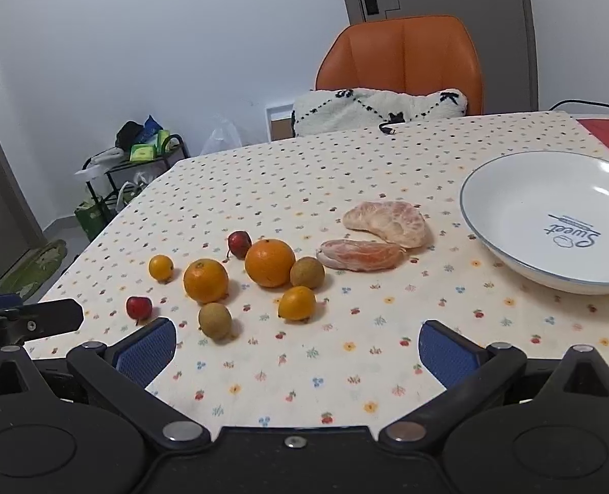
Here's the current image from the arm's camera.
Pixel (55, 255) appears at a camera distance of 2.21 metres.
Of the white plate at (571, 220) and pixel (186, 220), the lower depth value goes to the white plate at (571, 220).
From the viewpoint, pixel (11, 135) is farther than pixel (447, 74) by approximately 1.23 metres.
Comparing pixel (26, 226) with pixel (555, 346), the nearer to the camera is pixel (555, 346).
